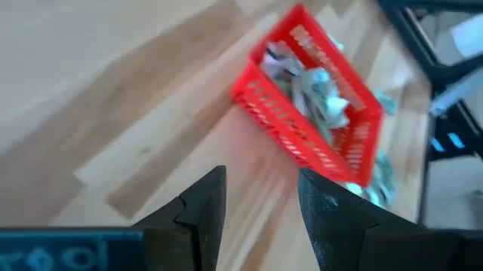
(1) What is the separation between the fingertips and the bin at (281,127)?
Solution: about 112 mm
